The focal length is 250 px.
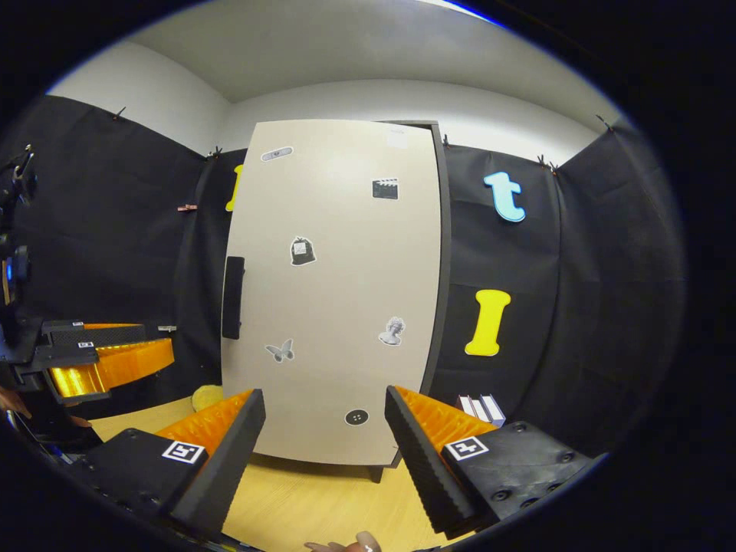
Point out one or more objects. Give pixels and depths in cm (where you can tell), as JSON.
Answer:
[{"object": "table", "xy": [306, 498]}, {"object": "tall pale cabinet door", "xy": [329, 291], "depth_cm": 35.8}]

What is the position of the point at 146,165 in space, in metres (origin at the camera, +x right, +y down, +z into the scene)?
(-0.914, -0.565, 0.627)

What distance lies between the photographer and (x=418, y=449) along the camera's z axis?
0.254 ft

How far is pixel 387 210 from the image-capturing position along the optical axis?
376 millimetres

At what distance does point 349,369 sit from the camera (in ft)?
1.154

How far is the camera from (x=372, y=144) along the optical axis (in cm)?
38.4

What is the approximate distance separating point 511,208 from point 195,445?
111.8cm

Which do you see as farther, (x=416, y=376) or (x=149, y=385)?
(x=149, y=385)

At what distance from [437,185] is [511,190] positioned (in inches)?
28.75

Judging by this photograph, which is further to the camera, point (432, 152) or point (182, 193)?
point (182, 193)

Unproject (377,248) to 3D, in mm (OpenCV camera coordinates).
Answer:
(15, -46, 370)

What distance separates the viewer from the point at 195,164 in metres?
0.900

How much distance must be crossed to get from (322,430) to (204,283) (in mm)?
911

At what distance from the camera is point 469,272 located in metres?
0.876

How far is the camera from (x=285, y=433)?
0.336m

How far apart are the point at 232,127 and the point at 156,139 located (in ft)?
1.960

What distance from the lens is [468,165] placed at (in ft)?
2.959

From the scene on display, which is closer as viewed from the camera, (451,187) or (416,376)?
(416,376)
